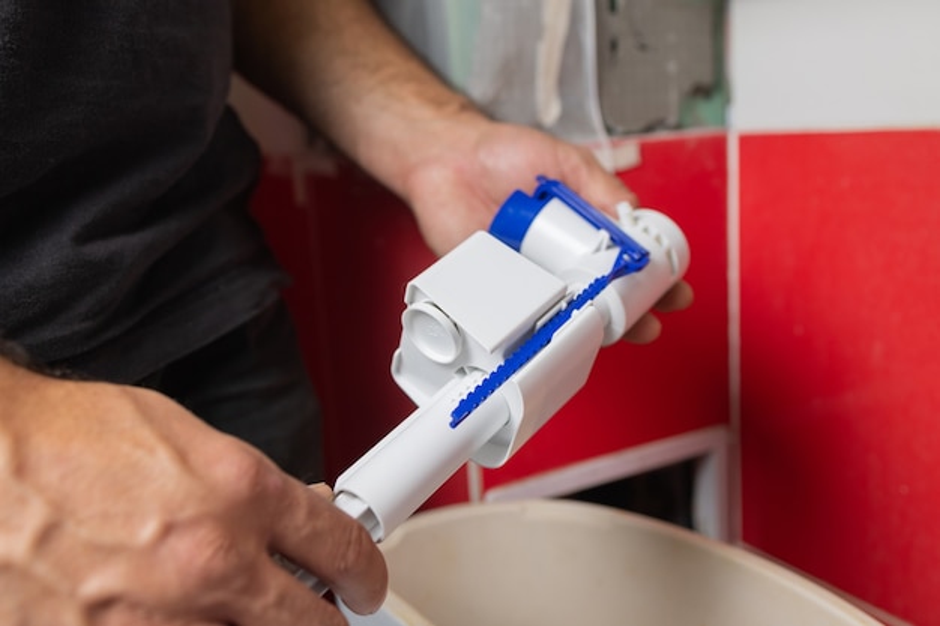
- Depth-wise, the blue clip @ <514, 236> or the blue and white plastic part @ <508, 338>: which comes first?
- The closer one is the blue and white plastic part.
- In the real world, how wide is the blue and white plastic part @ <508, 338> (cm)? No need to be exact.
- About 9 cm, judging by the image.
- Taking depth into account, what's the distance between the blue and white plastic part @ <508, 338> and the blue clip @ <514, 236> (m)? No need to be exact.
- Around 0.11 m.
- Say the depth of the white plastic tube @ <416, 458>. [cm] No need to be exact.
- Depth: 54 cm.
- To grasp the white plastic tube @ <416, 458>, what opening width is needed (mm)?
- Probably around 30 mm.
